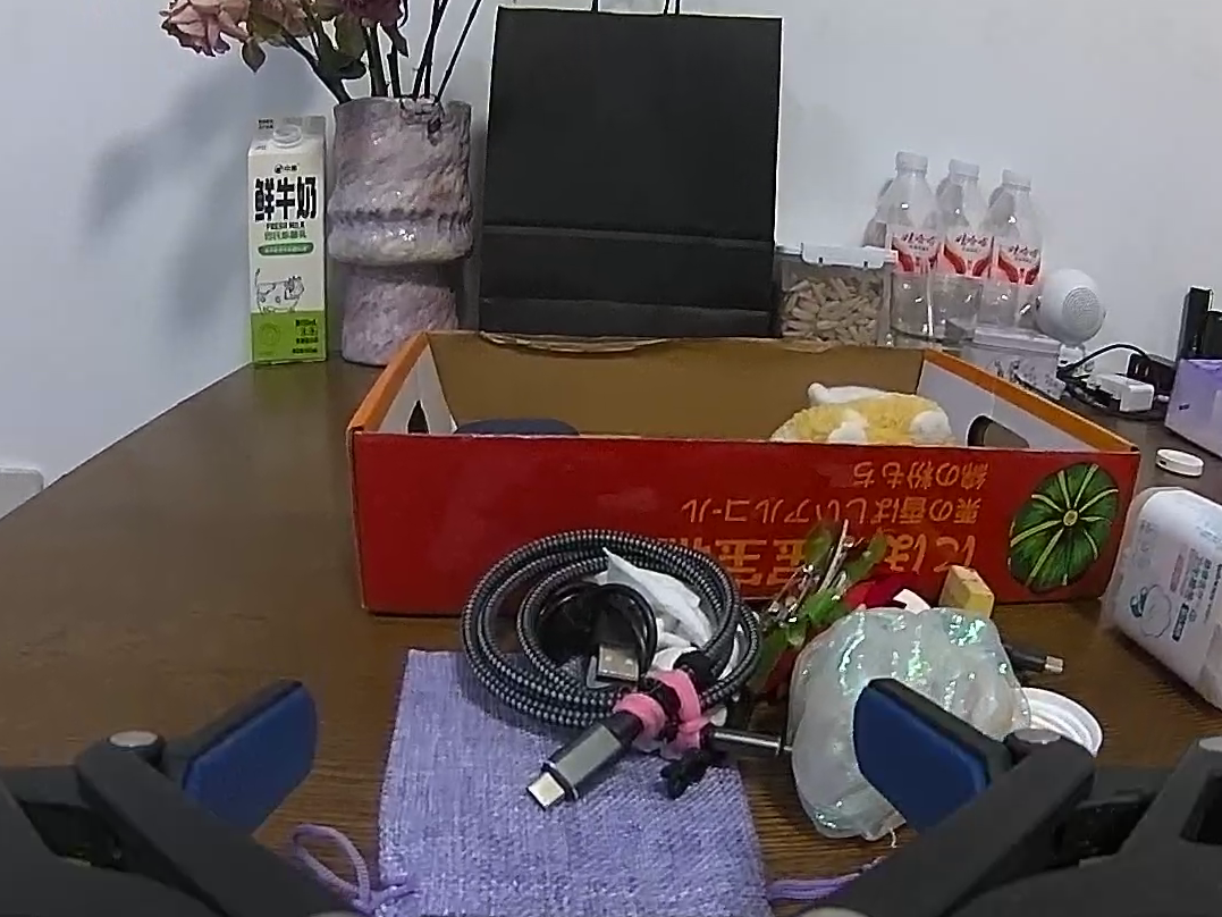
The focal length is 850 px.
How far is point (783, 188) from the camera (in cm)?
81.2
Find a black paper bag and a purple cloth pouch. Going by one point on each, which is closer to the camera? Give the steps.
Black paper bag: pixel (635, 174), depth ≈ 70.4 cm
Purple cloth pouch: pixel (565, 818), depth ≈ 19.6 cm
Compare the depths: 19.6 < 70.4
Closer: purple cloth pouch
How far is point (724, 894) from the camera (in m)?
0.17
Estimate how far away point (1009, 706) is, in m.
0.20
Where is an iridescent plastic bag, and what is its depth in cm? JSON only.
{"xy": [832, 714], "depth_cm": 20.3}
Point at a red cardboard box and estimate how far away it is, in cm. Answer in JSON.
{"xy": [740, 522], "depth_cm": 30.9}
